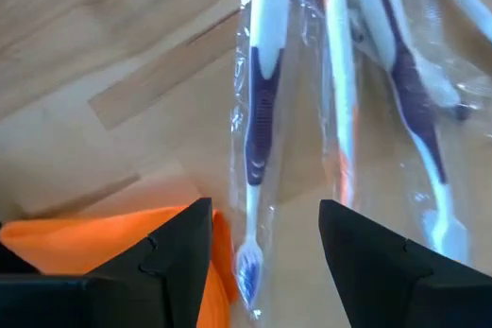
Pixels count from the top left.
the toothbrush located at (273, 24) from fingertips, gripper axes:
Right: 0 centimeters; up: 6 centimeters; forward: 3 centimeters
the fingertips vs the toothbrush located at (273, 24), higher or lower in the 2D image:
Lower
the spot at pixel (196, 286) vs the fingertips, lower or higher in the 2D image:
Lower
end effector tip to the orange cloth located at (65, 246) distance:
11 centimeters
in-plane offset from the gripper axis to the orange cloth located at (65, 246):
Left: 9 centimeters; down: 4 centimeters
